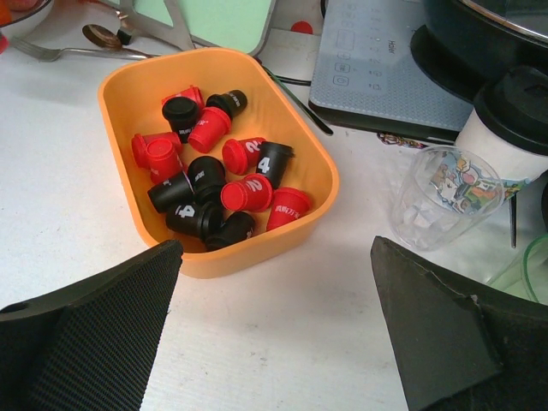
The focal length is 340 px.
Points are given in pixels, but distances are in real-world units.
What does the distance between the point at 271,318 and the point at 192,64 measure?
276 millimetres

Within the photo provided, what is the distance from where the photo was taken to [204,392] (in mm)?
235

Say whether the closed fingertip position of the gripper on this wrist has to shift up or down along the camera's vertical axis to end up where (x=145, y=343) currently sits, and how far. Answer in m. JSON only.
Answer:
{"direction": "down", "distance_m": 0.028}

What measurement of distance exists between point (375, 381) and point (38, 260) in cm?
29.0

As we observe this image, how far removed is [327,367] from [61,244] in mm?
247

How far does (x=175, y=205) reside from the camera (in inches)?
11.39

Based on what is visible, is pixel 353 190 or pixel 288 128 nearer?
pixel 288 128

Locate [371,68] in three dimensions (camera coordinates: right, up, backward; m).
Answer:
(0.109, 0.160, -0.387)

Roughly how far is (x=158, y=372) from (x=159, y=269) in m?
0.155

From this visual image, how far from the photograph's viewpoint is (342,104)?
0.348 meters

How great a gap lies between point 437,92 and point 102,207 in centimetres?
37.0

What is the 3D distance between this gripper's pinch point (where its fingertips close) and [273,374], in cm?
14.1

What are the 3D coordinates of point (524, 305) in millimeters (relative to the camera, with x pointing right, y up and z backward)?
(56, -22, -75)

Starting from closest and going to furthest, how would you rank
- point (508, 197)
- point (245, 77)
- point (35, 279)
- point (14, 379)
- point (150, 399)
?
point (14, 379) < point (150, 399) < point (35, 279) < point (508, 197) < point (245, 77)

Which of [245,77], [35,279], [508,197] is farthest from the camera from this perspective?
[245,77]

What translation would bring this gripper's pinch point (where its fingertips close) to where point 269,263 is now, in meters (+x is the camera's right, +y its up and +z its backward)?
(-0.001, -0.031, -0.145)

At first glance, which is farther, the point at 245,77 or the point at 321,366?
the point at 245,77

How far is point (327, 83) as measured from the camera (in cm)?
36.5

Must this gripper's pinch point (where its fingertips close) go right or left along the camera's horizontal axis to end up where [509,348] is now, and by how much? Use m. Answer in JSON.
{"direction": "right", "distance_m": 0.048}

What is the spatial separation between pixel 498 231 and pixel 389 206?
0.109 meters

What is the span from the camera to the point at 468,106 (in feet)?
1.182

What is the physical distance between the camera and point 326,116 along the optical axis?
362 mm

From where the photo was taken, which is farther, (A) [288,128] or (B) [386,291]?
(A) [288,128]

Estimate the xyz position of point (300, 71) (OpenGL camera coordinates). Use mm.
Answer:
(33, 184, -452)

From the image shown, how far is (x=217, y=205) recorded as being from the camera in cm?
29.2

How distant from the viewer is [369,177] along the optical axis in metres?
0.358

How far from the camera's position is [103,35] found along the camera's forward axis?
1.470 feet
